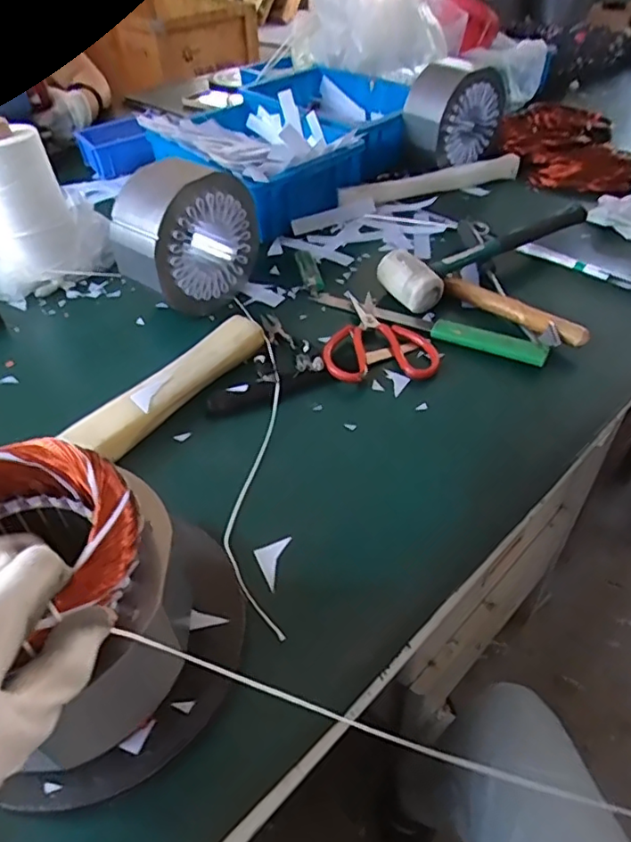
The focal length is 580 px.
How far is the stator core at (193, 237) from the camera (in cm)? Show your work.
Edges: (186, 160), (186, 315)
Actual span parallel to the image plane: about 16.9 cm
Apparent span = 315 - 160 = 155 px
Distance = focal length * actual span / apparent span = 580 * 16.9 / 155 = 63.2 cm
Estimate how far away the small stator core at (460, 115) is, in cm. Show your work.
Edges: (444, 62), (444, 168)
Actual span parallel to the image plane: about 15.5 cm
Apparent span = 168 - 62 = 106 px
Distance = focal length * actual span / apparent span = 580 * 15.5 / 106 = 84.8 cm
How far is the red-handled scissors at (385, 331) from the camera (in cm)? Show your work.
Edges: (339, 329), (428, 379)
Actual span parallel to the image plane: about 10.9 cm
Apparent span = sqrt((428 - 339)^2 + (379 - 329)^2) = 102 px
Distance = focal length * actual span / apparent span = 580 * 10.9 / 102 = 62.0 cm
